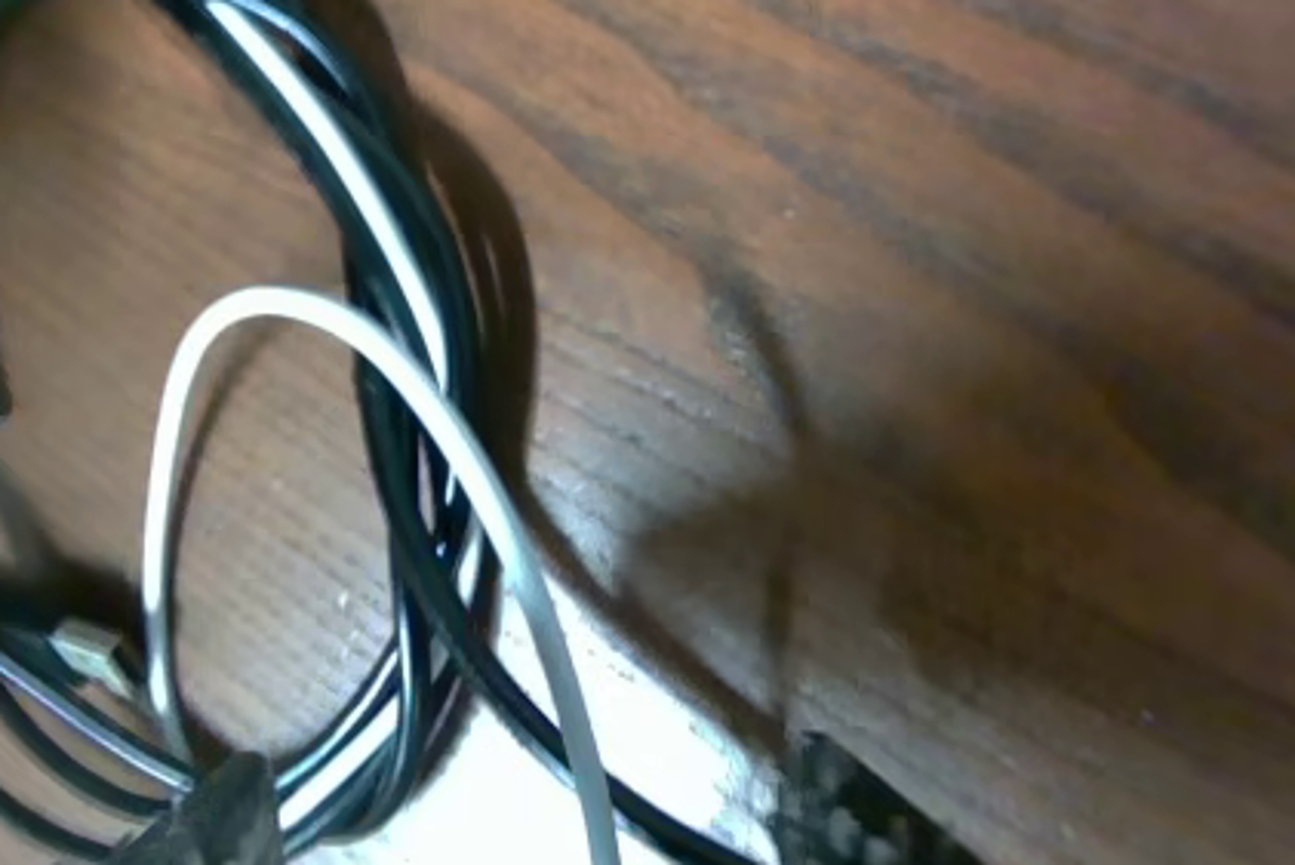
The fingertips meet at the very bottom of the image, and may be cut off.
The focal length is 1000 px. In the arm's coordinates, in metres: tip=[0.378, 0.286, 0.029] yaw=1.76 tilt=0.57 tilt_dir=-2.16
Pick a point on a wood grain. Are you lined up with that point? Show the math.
Wood grain: pixel (1010, 266)
Spot straight below the gripper: (610, 762)
Offset right in the picture ≈ 0.043 m
Offset up in the picture ≈ 0.057 m
Picture right, in the arm's axes = (cos(yaw), sin(yaw)) = (cos(1.76), sin(1.76)) = (-0.188, 0.982)
Picture up, in the arm's axes = (-sin(yaw), cos(yaw)) = (-0.982, -0.188)
Move = offset right × picture right + offset up × picture up = 0.043 × (-0.188, 0.982) + 0.057 × (-0.982, -0.188) = (-0.064, 0.032) m
Target = tip + move = (0.378, 0.286) + (-0.064, 0.032) = (0.314, 0.318) m
Distance to move = √((-0.064)² + 0.032²) = 0.072 m
Lined up (within 0.02 m)? 0.072 ≥ 0.02, so no
